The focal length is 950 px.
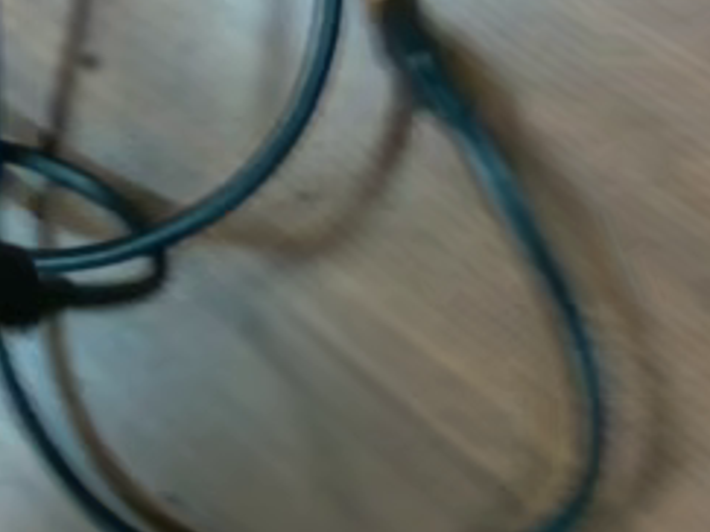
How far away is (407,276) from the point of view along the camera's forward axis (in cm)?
20.2

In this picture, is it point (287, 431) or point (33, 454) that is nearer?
point (287, 431)

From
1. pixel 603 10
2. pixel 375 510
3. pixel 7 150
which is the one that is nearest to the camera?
pixel 603 10

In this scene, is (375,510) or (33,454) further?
(33,454)

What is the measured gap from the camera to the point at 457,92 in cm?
19.5

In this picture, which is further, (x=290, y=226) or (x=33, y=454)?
(x=33, y=454)

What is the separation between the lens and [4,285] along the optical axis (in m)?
0.22

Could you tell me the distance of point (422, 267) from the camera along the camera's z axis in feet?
0.66

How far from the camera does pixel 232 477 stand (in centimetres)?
22.1

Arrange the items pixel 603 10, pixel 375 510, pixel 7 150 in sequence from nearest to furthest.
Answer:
pixel 603 10 < pixel 375 510 < pixel 7 150

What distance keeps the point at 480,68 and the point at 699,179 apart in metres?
0.05

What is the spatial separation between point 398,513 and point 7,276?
10.7 centimetres

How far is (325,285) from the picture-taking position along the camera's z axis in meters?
0.21

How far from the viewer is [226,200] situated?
0.21m

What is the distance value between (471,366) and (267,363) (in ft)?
0.15

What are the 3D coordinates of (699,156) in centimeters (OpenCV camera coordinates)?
(6.1, -2.0, 18.1)

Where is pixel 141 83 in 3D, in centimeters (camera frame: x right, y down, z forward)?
(-5.1, -4.4, 22.2)

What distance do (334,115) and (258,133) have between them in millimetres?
19

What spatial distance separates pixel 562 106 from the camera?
18.9cm

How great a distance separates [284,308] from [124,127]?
2.35 inches

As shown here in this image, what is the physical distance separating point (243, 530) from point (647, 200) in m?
0.11

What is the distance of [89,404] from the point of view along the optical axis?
0.23 m

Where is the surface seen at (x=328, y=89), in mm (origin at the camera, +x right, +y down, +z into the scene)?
(-6, -38, 205)
